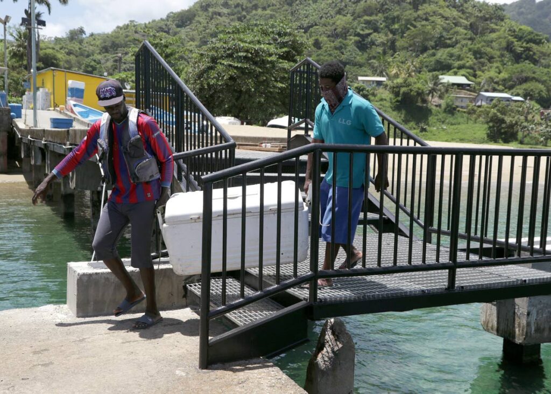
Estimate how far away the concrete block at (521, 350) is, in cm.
634.8
